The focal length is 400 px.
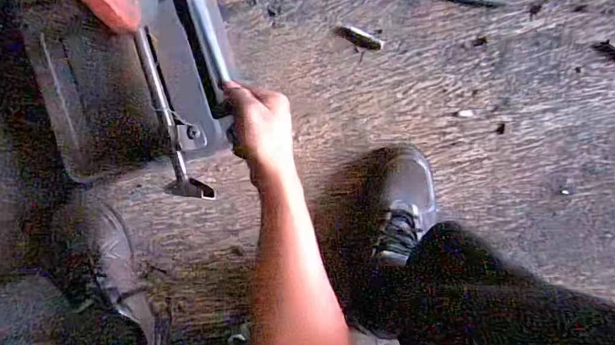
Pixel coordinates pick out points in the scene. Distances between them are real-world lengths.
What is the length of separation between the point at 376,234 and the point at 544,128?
321mm

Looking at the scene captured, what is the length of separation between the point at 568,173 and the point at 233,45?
55.1 centimetres

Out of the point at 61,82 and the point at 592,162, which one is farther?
the point at 592,162

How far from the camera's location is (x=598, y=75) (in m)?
0.62

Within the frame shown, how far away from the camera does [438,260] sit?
46.8cm

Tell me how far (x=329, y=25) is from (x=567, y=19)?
357mm

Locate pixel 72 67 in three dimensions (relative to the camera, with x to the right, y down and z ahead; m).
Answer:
(-0.323, -0.144, 0.540)

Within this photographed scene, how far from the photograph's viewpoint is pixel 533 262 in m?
0.64

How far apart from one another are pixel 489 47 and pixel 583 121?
186mm

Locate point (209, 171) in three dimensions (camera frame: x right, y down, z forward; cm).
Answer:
(-15.4, -0.3, 62.2)

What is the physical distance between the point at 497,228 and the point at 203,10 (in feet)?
1.73

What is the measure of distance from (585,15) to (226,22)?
53.9 centimetres

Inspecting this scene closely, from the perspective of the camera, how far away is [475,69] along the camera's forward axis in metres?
0.62

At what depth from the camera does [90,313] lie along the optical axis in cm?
50.9

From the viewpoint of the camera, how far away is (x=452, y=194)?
62.9cm

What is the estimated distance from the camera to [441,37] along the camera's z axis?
609mm

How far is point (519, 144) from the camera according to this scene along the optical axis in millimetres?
629

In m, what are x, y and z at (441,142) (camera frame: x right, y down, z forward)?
(0.206, -0.047, 0.627)

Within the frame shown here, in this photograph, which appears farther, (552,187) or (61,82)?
(552,187)

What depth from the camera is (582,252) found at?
0.65 metres
